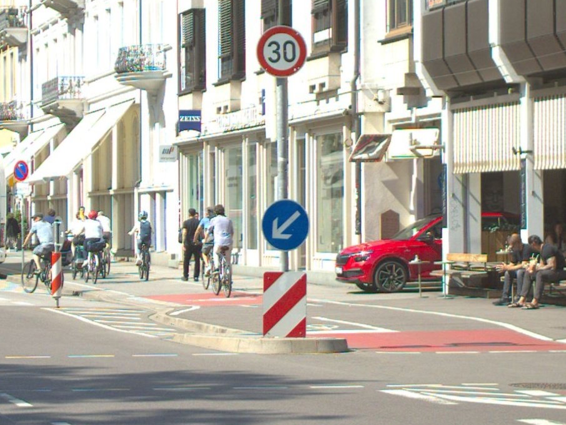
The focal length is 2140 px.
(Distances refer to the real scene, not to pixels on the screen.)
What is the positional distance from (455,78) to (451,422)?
2505 cm

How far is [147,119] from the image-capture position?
7000cm

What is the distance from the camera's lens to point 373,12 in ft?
147

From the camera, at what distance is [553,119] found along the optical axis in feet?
120

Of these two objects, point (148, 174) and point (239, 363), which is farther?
point (148, 174)

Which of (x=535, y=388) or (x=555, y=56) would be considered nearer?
(x=535, y=388)

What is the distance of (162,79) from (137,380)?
44902 millimetres

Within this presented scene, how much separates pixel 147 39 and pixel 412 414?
54.8 metres

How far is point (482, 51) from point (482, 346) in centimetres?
1376

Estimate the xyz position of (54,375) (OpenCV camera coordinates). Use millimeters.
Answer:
(-2175, 1542, 20289)

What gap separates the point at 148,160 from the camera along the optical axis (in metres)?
69.8

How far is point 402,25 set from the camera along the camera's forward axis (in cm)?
4440

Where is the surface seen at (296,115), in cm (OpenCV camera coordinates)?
(30, -228, 5103)

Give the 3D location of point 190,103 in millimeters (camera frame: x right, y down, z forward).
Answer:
(-2705, -3177, 62805)

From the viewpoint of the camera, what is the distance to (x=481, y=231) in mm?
40440

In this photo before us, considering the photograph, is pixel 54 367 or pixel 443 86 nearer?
pixel 54 367

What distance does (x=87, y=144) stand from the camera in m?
73.7

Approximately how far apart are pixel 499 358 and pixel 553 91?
1418 centimetres

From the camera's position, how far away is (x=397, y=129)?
145ft

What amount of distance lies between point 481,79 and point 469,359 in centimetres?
1647

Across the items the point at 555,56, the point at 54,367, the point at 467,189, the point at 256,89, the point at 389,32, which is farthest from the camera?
the point at 256,89

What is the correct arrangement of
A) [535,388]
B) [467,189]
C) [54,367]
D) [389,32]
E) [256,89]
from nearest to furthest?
[535,388], [54,367], [467,189], [389,32], [256,89]

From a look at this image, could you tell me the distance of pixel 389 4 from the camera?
146ft
